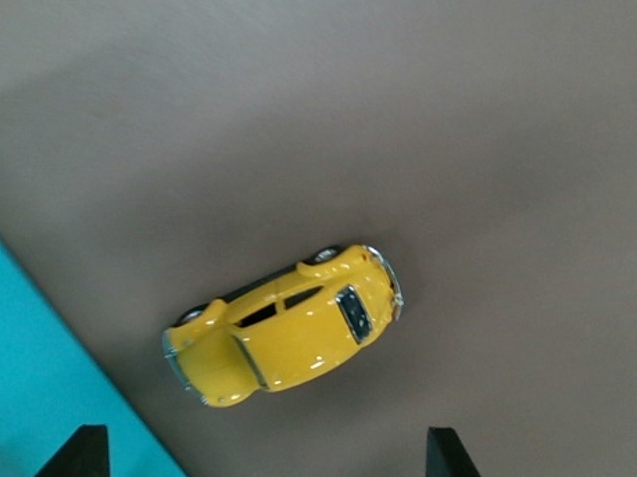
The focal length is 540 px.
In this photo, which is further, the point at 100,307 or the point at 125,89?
the point at 100,307

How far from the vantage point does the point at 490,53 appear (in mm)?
233

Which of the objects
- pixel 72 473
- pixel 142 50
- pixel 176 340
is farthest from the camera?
pixel 176 340

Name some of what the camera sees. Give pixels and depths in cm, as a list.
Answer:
- car [283, 332]: 22.7 cm

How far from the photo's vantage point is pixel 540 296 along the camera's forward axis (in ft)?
0.884

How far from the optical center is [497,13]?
22.8 centimetres

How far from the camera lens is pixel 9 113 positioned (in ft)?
0.731

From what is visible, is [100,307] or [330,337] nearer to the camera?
[330,337]

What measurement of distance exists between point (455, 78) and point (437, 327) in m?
0.120

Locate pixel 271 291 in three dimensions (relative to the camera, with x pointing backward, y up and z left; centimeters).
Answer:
(-24.1, -2.4, 2.1)

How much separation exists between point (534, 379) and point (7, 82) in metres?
0.287

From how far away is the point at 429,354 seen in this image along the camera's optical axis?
0.274 meters

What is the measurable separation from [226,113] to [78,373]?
0.433ft

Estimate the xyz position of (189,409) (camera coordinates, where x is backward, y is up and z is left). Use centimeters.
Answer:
(-27.2, -8.7, 6.6)

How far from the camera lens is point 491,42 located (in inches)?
9.13

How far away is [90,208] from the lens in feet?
0.779

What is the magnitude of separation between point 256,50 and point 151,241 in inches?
3.82

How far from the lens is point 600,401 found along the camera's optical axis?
11.44 inches
